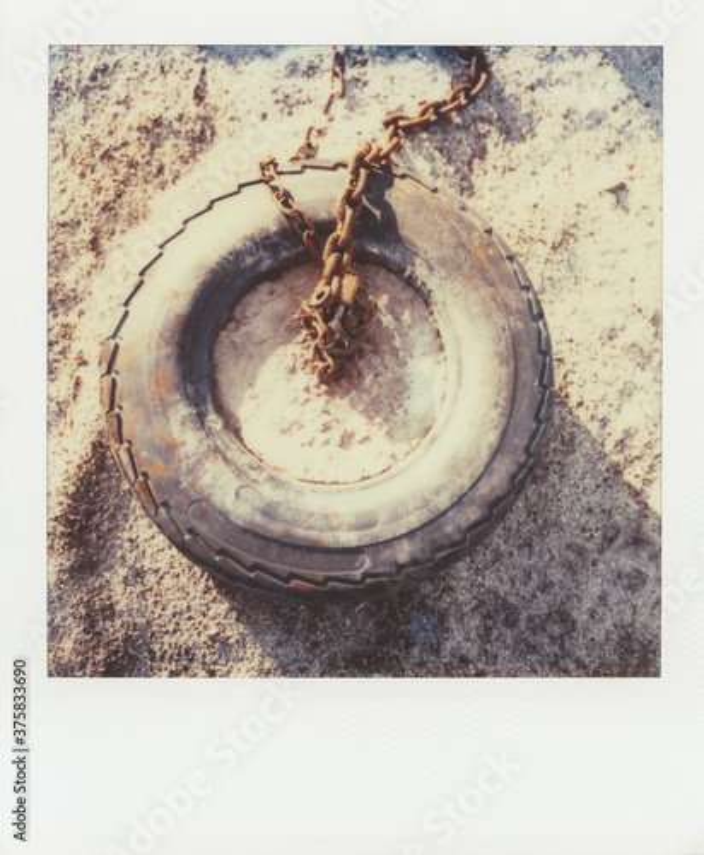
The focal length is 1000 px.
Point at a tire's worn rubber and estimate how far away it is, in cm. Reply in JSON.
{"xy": [327, 515], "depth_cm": 177.0}
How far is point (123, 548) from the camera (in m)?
2.009
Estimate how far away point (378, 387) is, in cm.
192.4
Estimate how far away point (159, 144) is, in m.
2.051
